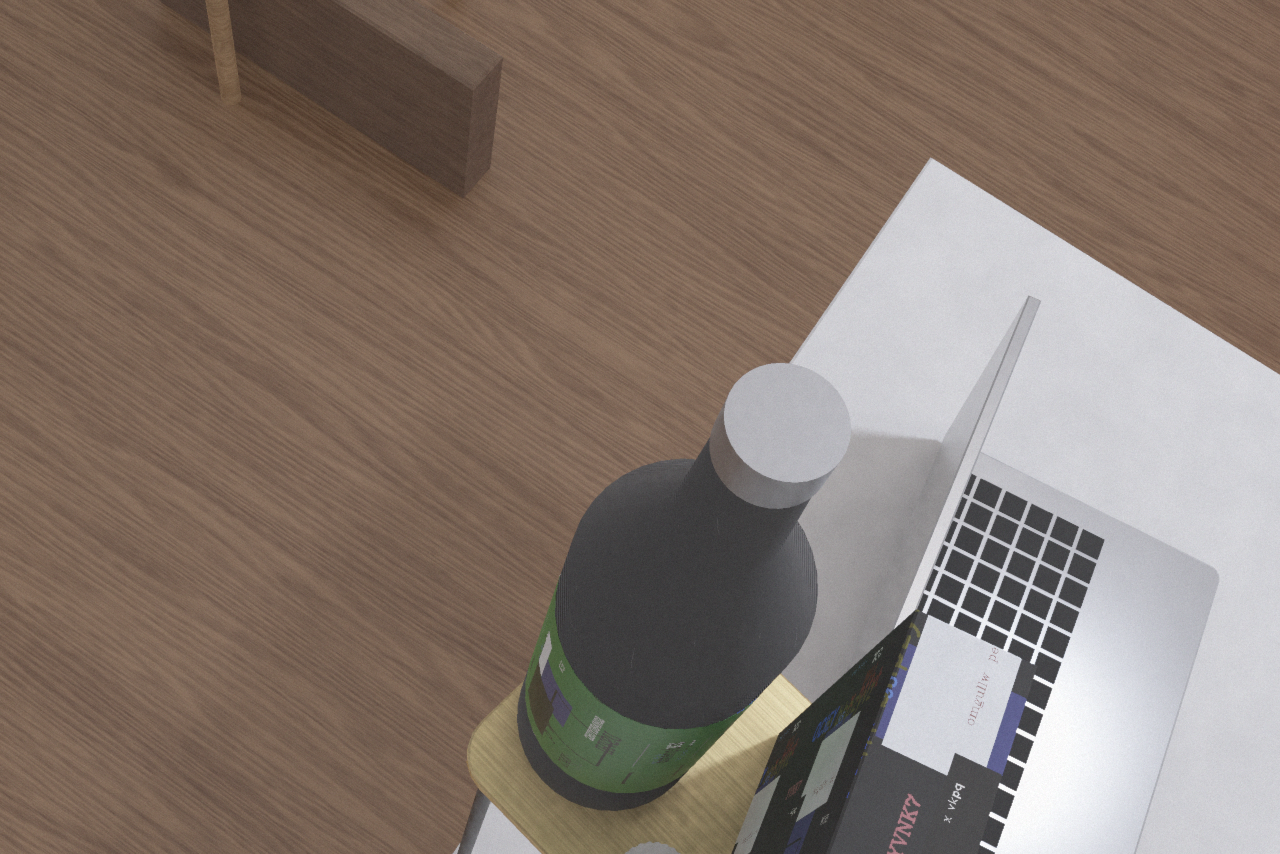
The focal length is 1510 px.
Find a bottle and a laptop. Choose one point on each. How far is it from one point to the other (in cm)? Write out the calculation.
Bottle: at (682, 597), depth ≈ 40.9 cm
Laptop: at (1060, 616), depth ≈ 98.8 cm
Gap in the image plane ≈ 27.4 cm
Depth gap = 98.8 − 40.9 = 57.9 cm
Total distance = √(gap in the image plane² + depth gap²) = √(27.4² + 57.9²) = 64.1 cm
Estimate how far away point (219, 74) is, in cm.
209.4
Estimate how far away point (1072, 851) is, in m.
0.93
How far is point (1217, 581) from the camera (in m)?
1.02
